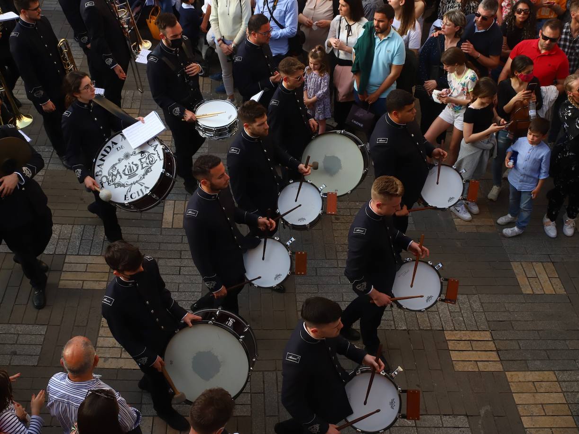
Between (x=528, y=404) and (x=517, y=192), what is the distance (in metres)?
2.60

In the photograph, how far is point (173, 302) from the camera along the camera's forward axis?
4767 mm

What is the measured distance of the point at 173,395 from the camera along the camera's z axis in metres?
4.92

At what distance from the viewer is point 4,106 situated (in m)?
7.19

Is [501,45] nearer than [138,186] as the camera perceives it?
No

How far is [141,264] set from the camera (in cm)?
436

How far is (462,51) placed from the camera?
6.98 m

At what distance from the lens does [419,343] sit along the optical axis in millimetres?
5865

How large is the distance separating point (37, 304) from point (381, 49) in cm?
488

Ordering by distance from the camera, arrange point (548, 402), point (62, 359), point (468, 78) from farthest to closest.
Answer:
point (468, 78)
point (548, 402)
point (62, 359)

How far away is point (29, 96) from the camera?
715 centimetres

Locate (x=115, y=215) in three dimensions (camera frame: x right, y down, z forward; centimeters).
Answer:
(-190, -1, 653)

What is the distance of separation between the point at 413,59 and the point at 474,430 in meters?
4.71

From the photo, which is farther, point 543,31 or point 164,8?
point 164,8

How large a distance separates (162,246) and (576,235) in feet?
16.0

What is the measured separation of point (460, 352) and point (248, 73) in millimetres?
3997

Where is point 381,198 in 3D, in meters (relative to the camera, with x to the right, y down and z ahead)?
(0.73, -0.15, 4.75)

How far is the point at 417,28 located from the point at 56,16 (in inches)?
260

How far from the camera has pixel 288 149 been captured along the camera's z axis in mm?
6680

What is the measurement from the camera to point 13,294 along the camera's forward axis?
242 inches

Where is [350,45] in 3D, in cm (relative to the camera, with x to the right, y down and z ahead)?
(78, -221, 772)

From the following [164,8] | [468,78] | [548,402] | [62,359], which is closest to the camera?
[62,359]

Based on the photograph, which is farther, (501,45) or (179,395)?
(501,45)
